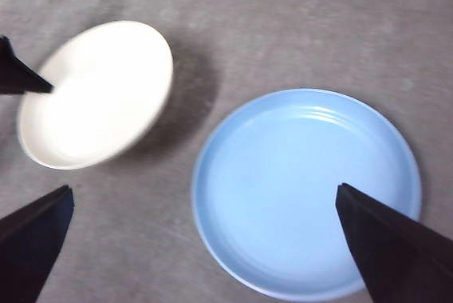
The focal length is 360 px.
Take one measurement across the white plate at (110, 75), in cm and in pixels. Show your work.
Real span ~ 19.9 cm
Edge pixels: (34, 158), (159, 33)
Apparent span = sqrt((159 - 34)**2 + (158 - 33)**2) = 177 px
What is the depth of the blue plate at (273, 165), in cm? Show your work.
Real span ~ 19.7 cm
Edge pixels: (235, 276), (369, 106)
Apparent span = sqrt((369 - 235)**2 + (276 - 106)**2) = 216 px
Distance from the camera = focal length * real span / apparent span = 360 * 19.7 / 216 = 32.8 cm
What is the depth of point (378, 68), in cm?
38.5
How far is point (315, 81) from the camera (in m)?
0.403
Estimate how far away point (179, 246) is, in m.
0.358
